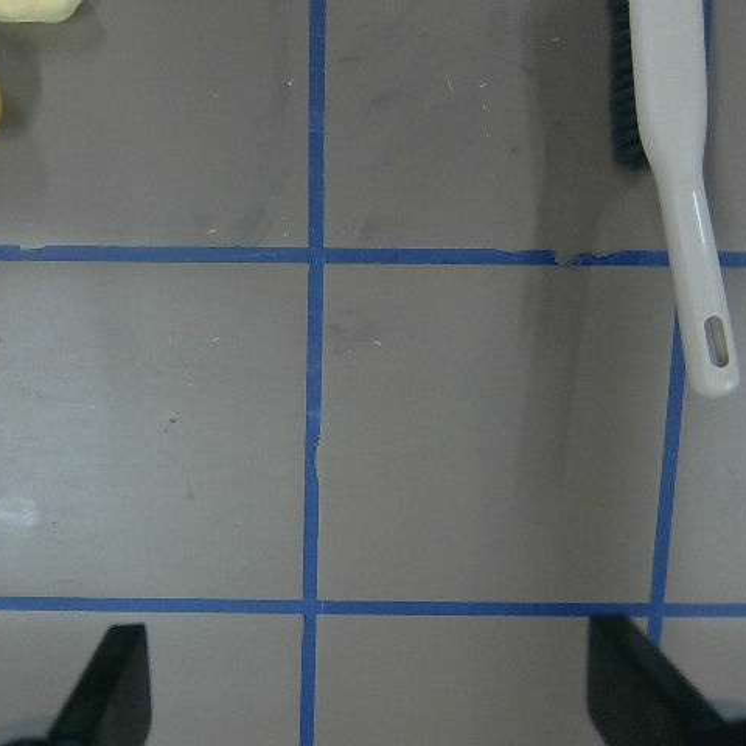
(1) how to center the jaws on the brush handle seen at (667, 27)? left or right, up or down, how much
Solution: right 18.1 centimeters, up 22.3 centimeters
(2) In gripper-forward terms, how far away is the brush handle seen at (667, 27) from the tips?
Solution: 25.8 centimeters
